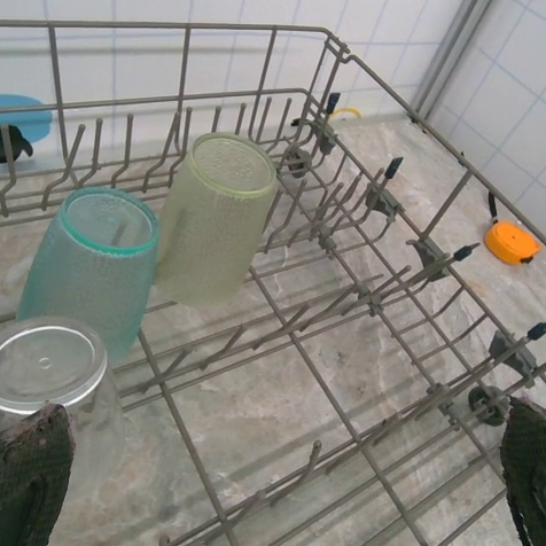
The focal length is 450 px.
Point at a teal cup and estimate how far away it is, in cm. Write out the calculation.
Position in the image: (90, 277)
Edges: (40, 245), (149, 289)
Size in the image = sqrt((149 - 40)**2 + (289 - 245)**2) = 118 px
Physical size ~ 6.5 cm
Distance from the camera = focal length * physical size / size in the image = 450 * 6.5 / 118 = 24.8 cm
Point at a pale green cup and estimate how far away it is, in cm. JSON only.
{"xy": [215, 215], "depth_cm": 28.0}
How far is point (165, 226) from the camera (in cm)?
31.2
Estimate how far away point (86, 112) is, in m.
0.48
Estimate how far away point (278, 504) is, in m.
0.31
